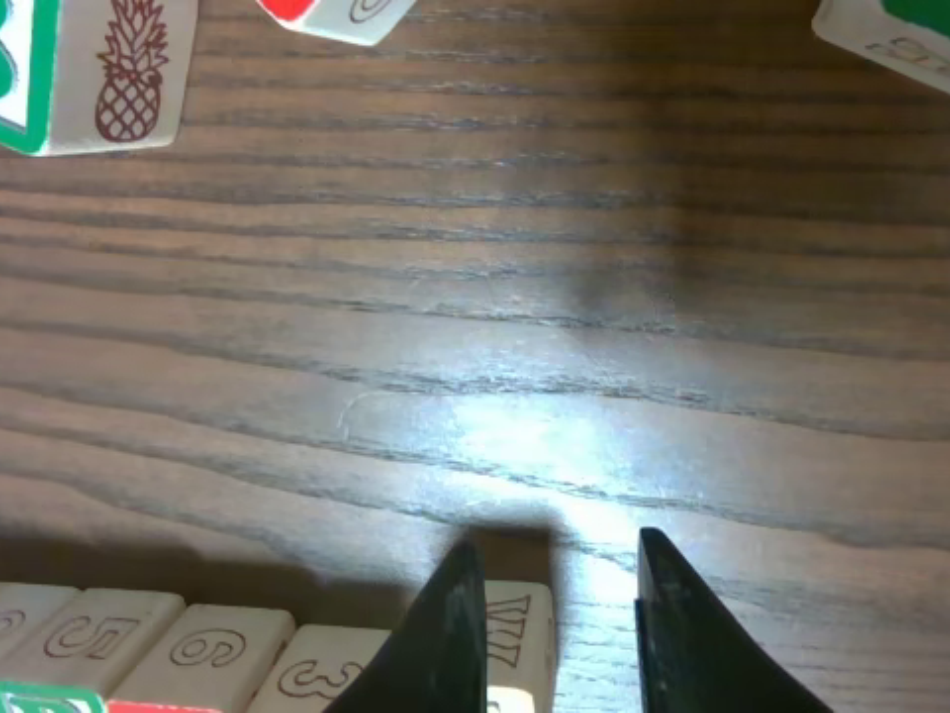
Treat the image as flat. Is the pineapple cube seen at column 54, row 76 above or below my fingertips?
In the image, the pineapple cube seen at column 54, row 76 is above the fingertips.

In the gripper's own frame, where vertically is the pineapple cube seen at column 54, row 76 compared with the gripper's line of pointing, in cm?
The TCP, moving up or down in the tool frame to center on the pineapple cube seen at column 54, row 76, needs to go 6.9 centimeters up.

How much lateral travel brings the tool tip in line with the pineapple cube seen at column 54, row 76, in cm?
To be in line with the pineapple cube seen at column 54, row 76, the fingertips should slide 7.1 centimeters to the left.

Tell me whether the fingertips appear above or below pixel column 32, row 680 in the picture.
In the picture, the fingertips are above pixel column 32, row 680.

